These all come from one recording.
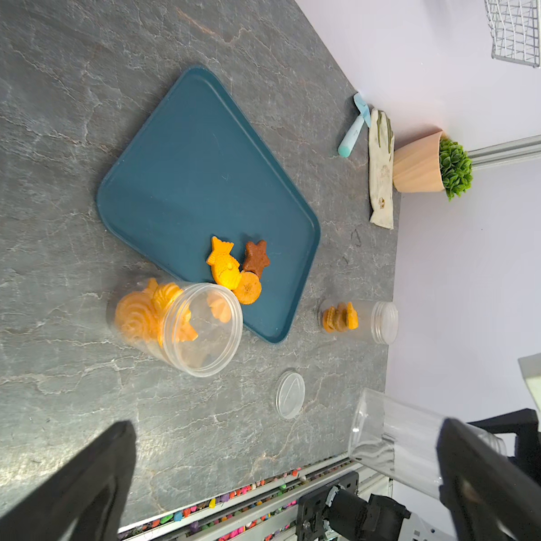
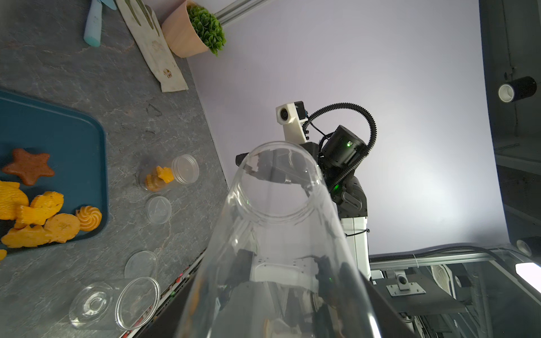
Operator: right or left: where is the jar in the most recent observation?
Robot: left
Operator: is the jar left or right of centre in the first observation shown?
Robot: right
